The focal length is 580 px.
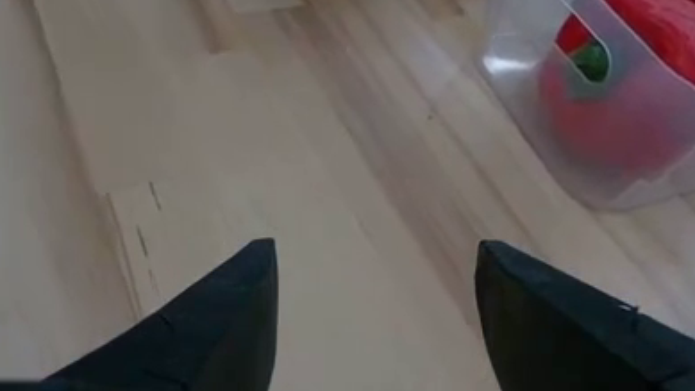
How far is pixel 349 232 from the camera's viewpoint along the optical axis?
9.39 inches

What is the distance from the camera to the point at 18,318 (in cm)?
19.0

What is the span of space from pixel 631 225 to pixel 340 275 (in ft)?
0.47

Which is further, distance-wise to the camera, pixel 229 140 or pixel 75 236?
pixel 229 140

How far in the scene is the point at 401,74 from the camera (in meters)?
0.30

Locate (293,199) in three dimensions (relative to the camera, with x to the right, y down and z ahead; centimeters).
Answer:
(-2.3, 0.1, 24.2)

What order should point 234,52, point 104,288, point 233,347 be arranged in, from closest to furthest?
point 233,347, point 104,288, point 234,52

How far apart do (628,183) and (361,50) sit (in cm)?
14.5

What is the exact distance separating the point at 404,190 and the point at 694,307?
13.4 cm

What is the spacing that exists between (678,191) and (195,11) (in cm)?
26.0

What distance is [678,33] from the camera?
0.24m

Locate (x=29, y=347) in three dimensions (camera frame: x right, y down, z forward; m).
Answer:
(-0.103, 0.049, 0.186)

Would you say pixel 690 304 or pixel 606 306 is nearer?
pixel 606 306

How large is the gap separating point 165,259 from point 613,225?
199 mm

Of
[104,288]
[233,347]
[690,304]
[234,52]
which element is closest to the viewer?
[233,347]

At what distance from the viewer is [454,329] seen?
0.22 metres

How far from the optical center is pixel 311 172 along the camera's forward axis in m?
0.25

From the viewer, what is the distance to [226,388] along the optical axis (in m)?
0.07

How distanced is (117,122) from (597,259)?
217 mm

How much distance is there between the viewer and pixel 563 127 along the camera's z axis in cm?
27.1

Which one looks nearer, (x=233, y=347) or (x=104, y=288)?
(x=233, y=347)

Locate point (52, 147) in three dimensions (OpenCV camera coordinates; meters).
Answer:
(-0.120, -0.020, 0.230)

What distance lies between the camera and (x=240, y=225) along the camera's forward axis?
9.01 inches
